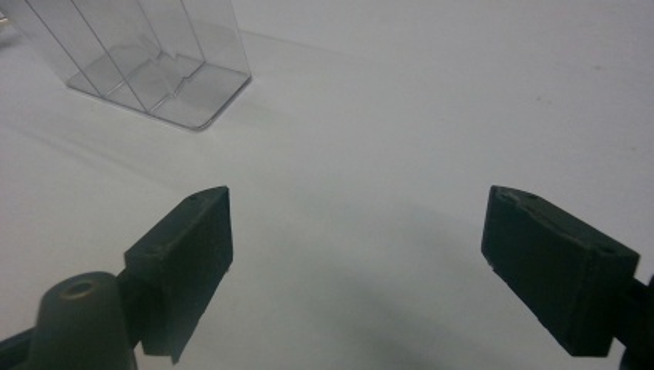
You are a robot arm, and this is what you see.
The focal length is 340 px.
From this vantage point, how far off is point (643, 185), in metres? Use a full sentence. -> From the viewpoint of this photo, point (643, 185) is 0.158 m away.
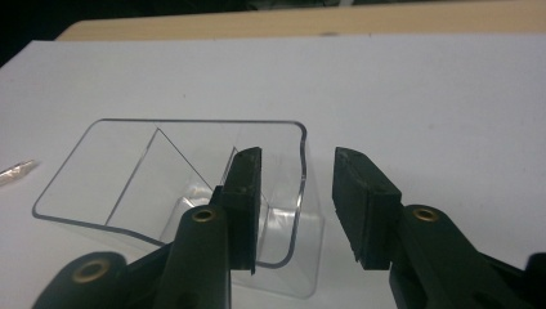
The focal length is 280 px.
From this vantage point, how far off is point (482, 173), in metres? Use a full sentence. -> From the viewpoint of this photo, point (482, 173) is 0.194 m away.
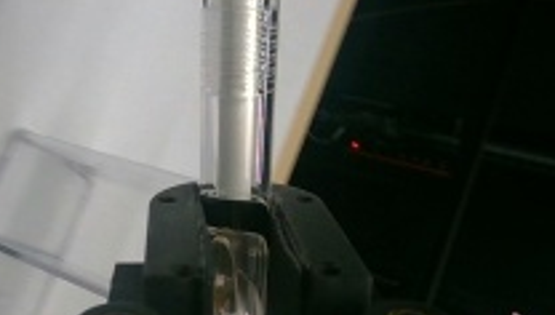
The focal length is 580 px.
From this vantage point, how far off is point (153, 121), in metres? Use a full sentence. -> From the viewpoint of this photo, point (153, 121) is 0.287 m away.
